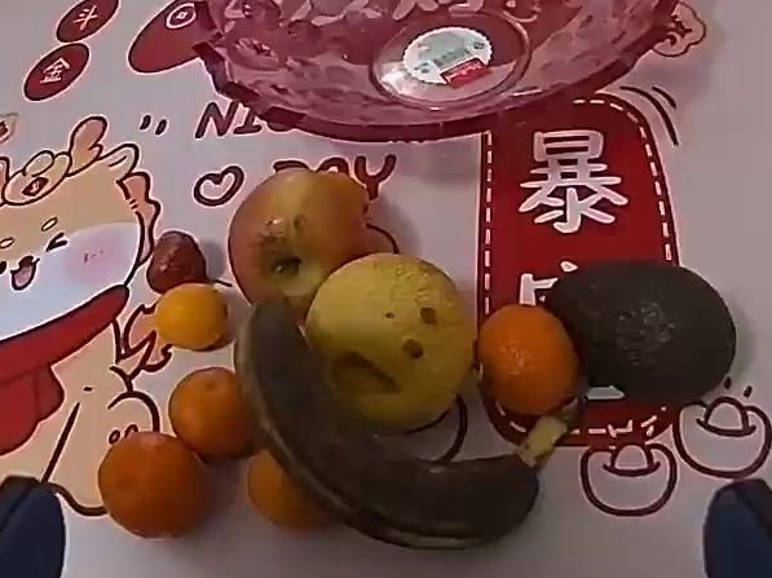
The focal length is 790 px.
Because of the dark avocado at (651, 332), which side of the frame is the safe lane, right or left?
Answer: left
With col = 1 - int(2 * x / width), which index would the dark avocado get, column 1 or column 0?
Answer: column 0
